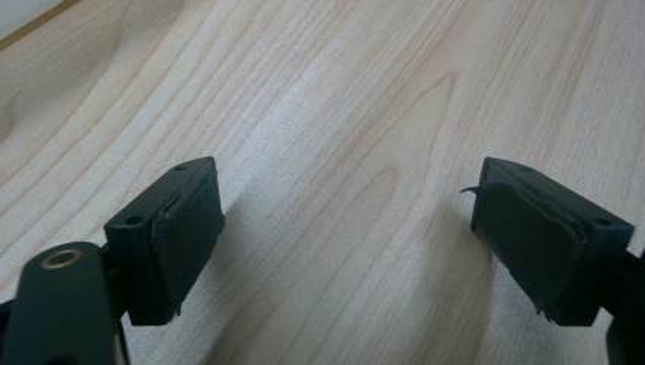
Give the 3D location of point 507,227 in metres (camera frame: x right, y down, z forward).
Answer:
(0.044, 0.011, 0.078)

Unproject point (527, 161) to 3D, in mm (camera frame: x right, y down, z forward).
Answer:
(69, -7, 111)

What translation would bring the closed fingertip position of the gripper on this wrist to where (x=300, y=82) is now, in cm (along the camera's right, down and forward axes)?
(-1.8, -4.0, 1.3)

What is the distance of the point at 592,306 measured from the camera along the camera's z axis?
0.063 m

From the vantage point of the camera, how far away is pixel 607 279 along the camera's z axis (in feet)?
0.200

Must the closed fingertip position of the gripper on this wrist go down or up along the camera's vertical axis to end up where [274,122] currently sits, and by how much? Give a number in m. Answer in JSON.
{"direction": "up", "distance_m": 0.023}

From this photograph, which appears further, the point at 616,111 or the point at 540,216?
the point at 616,111

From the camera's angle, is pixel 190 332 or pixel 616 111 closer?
pixel 190 332

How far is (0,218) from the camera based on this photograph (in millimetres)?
102

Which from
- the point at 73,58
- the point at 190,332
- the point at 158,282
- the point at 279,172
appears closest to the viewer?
the point at 158,282

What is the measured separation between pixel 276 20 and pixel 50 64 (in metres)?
0.090

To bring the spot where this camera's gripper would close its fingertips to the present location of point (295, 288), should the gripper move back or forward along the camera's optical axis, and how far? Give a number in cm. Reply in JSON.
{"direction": "back", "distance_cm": 1.8}

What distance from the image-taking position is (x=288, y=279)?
0.311ft

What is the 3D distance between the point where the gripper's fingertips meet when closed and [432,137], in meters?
0.034

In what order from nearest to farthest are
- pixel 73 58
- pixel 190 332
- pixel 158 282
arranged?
pixel 158 282 < pixel 190 332 < pixel 73 58

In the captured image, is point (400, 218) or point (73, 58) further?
point (73, 58)

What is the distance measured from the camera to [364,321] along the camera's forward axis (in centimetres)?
9.0

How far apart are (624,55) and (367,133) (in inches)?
4.39

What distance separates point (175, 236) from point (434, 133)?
0.089m

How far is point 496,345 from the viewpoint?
8.7 cm

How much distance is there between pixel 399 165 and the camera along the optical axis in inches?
4.34

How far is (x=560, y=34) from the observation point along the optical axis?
136 mm

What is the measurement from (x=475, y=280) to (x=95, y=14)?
17.9 cm

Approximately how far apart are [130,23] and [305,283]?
0.427ft

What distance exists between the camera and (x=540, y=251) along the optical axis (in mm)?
68

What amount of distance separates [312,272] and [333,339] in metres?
0.019

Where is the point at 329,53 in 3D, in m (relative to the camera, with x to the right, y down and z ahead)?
(0.003, -0.051, 0.131)
